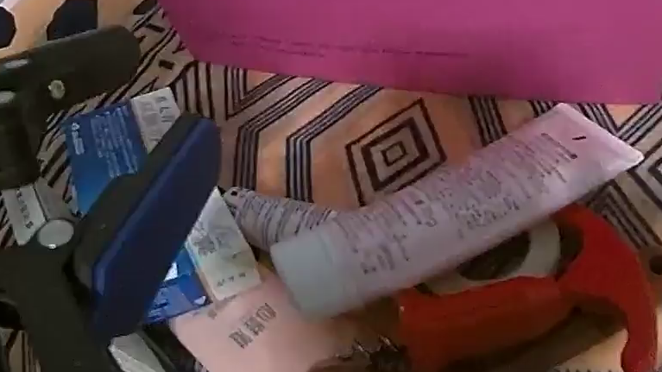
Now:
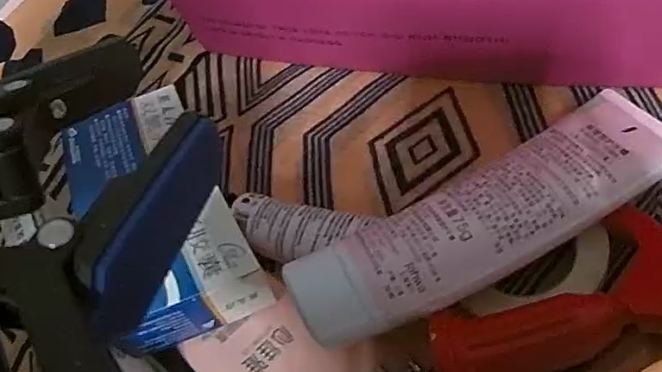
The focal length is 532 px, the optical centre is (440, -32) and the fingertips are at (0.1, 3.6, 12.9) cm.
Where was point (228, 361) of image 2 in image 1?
[216, 335]
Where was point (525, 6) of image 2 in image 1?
[487, 26]
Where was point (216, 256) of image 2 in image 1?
[209, 237]
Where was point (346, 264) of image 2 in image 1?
[327, 245]
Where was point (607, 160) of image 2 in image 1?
[558, 163]
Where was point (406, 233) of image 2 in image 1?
[379, 219]
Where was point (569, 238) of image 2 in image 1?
[523, 229]
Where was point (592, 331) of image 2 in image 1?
[542, 312]
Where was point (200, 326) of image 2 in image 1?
[192, 301]
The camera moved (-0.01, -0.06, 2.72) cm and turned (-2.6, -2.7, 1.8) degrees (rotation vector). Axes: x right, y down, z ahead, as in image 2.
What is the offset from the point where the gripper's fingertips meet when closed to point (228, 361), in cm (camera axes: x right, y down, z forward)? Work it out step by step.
Match in image 1: (216, 335)
Lens distortion: too large to triangulate
Depth by eye ≈ 13.4 cm
Right of the camera ≈ -7.3 cm
Down from the camera ≈ 13.4 cm
Offset = (right, down, depth) - fingertips = (-7.3, 13.4, 13.4) - (0.1, 3.6, 12.9) = (-7.4, 9.8, 0.5) cm
Between the fingers? no
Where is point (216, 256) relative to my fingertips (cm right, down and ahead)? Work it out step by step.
Match in image 1: (209, 237)
Lens distortion: noticeable, but triangulation still works here
With the camera's turn undone = (209, 237) rotated by (2.6, 2.7, -1.8) degrees = (251, 209)
Parallax in y = 209 - 256 = -47 px
Pixels from centre = 209 - (-32) = 241 px
Depth = (focal length * move down - pixels from centre * move ahead) / parallax = (532 * (-0.06) - 241 * 2.72) / (-47) = (-31.92 - 655.52) / (-47) = -687.44 / (-47) = 14.6 cm
Right of the camera ≈ -7.4 cm
Down from the camera ≈ 9.6 cm
Offset = (right, down, depth) - fingertips = (-7.4, 9.6, 14.6) - (0.1, 3.6, 12.9) = (-7.5, 6.0, 1.7) cm
Between the fingers? no
